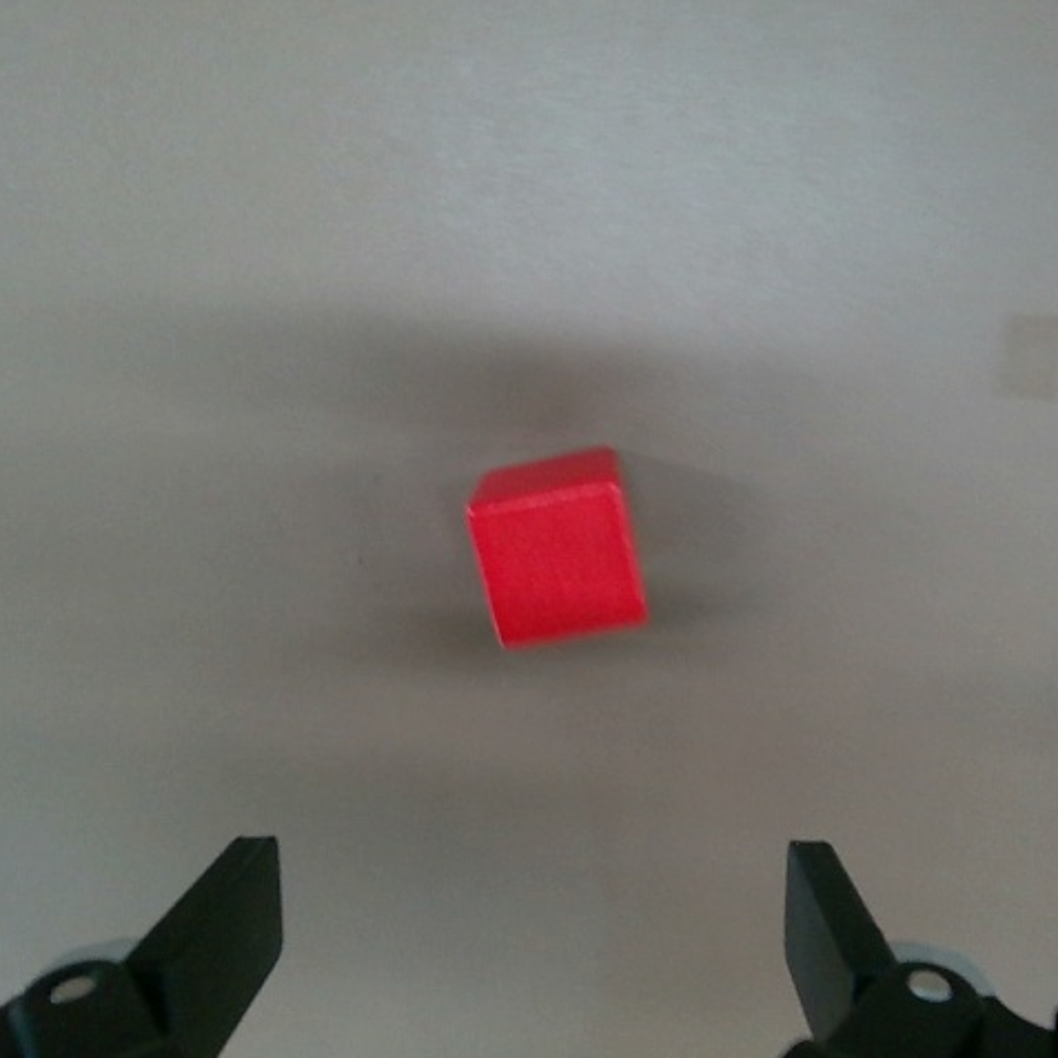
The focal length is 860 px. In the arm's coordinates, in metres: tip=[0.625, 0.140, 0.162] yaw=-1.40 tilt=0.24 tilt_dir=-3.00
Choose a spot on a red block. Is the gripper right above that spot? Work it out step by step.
Red block: at (551, 531)
Where the gripper would land: (559, 610)
Offset right in the image ~ -0.002 m
Offset up in the image ~ 0.027 m
Image right, in the arm's axes = (cos(yaw), sin(yaw)) = (cos(-1.40), sin(-1.40)) = (0.170, -0.985)
Image up, in the arm's axes = (-sin(yaw), cos(yaw)) = (0.985, 0.170)
Move = offset right * image right + offset up * image up = -0.002 * (0.170, -0.985) + 0.027 * (0.985, 0.170) = (0.026, 0.007) m
New position = tip + move = (0.625, 0.140) + (0.026, 0.007) = (0.651, 0.147) m
Length of the move = sqrt(0.026**2 + 0.007**2) = 0.027 m
Lined up (within 0.02 m)? 0.027 >= 0.02, so no
